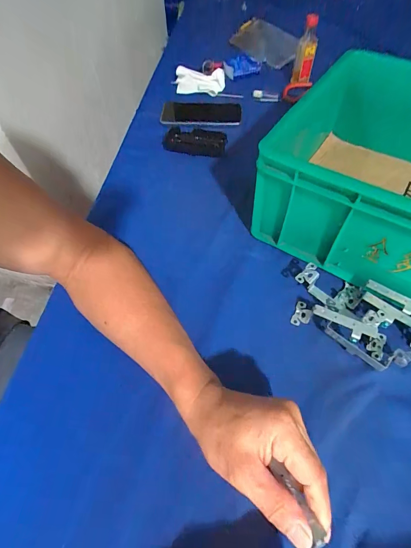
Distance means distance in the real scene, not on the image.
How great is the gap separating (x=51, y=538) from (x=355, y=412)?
332 mm

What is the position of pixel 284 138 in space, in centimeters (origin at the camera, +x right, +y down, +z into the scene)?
(9.5, -16.4, 37.1)

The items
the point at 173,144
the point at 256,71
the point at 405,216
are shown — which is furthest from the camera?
the point at 256,71

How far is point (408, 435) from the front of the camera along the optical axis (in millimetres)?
301

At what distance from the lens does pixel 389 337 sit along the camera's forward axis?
36.1cm

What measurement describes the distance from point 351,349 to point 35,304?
1176 millimetres

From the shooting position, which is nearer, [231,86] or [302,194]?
[302,194]

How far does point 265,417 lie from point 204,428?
0.178ft

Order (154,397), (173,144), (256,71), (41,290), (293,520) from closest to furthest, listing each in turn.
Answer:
(293,520) → (154,397) → (173,144) → (256,71) → (41,290)

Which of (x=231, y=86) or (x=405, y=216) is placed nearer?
(x=405, y=216)

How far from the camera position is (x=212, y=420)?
256 mm

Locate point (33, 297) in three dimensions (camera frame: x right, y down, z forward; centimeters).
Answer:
(-66.2, 8.9, 117.6)

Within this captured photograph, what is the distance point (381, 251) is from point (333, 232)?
56 mm

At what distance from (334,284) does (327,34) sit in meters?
0.627

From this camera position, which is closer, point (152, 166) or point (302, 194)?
point (302, 194)

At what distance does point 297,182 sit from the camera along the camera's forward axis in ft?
1.091

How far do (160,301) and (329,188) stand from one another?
0.705 ft

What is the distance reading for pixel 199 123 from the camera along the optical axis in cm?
58.1

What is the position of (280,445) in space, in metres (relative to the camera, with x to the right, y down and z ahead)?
(0.057, 0.129, 0.230)

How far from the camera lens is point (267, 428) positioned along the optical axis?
0.766 ft

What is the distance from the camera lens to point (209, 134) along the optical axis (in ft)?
1.789

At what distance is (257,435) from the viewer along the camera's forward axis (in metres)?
0.234

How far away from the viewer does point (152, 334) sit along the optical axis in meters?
0.309
